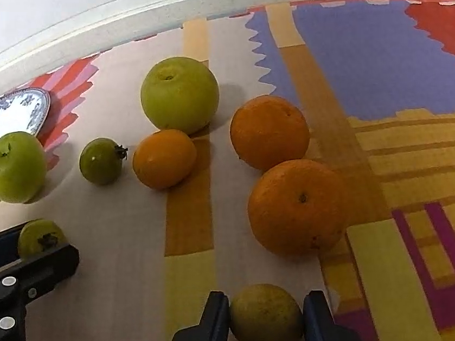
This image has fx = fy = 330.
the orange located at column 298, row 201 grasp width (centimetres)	3.9
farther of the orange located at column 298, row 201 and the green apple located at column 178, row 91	green apple
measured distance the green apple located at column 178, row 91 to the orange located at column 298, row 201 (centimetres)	10.3
